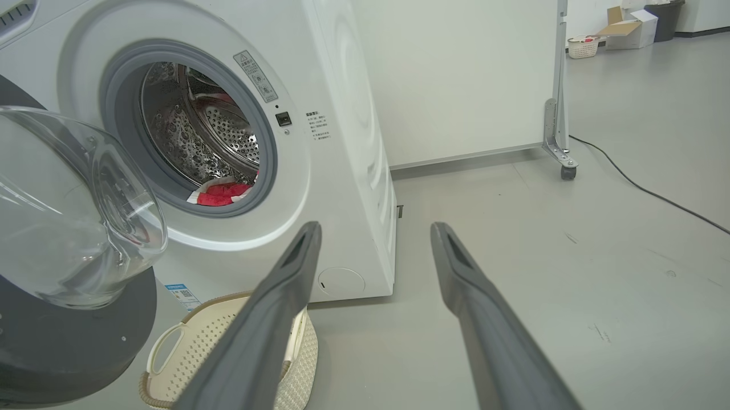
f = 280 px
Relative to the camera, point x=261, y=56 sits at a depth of 0.381 m.
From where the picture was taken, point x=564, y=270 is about 0.567 m away.
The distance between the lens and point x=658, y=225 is 0.592 m.
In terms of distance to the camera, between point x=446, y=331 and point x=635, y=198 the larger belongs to point x=635, y=198.
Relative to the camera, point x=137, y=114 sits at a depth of 0.551 m.
